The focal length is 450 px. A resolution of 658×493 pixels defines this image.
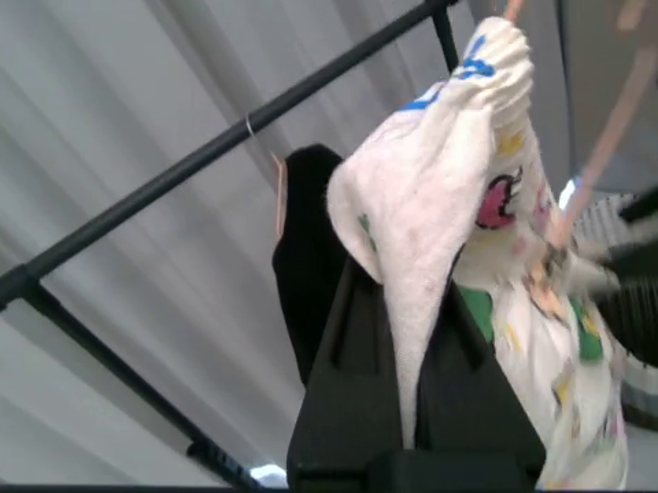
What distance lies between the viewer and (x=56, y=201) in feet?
2.997

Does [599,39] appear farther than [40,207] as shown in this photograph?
Yes

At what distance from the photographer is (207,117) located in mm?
981

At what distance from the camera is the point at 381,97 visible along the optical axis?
4.008ft

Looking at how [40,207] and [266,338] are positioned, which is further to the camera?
[266,338]

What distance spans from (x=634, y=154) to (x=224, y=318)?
5.292 ft

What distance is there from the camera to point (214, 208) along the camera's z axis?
1.106 m

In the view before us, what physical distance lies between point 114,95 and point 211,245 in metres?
0.406

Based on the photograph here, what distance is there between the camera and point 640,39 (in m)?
1.379

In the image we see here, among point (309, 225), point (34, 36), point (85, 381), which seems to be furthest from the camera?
point (85, 381)

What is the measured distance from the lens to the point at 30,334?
957 mm

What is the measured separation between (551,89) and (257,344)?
4.536 ft

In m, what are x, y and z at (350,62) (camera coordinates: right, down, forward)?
(0.031, -0.265, 0.638)

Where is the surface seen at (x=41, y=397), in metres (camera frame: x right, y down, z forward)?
(-0.638, 0.337, 1.009)

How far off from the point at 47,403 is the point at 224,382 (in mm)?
427

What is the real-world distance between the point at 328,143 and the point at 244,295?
47.0 centimetres

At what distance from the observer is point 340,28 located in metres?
1.075

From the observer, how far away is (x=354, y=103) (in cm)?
118.7

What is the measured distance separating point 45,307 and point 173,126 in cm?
52.5

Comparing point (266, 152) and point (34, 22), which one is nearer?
point (34, 22)

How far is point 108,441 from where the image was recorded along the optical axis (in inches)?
44.50

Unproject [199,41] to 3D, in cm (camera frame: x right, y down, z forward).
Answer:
(-26.7, -42.4, 93.0)

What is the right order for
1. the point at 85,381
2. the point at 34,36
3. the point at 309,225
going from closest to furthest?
the point at 309,225, the point at 34,36, the point at 85,381
